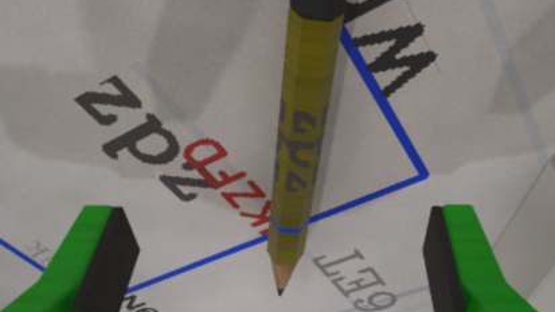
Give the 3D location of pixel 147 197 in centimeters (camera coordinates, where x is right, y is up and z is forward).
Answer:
(-3.4, -1.1, 13.3)

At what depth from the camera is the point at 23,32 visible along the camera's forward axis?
0.339ft

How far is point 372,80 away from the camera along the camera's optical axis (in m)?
0.105

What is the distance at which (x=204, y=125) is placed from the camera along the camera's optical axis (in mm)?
116

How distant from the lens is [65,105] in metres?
0.115

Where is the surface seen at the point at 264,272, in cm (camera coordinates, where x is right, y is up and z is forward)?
(-0.4, -3.6, 15.2)

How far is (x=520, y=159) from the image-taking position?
0.384 feet

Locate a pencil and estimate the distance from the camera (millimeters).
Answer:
(305, 98), 98 millimeters

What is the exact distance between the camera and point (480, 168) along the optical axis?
0.120 metres

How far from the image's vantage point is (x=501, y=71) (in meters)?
0.102

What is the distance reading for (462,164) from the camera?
119 millimetres
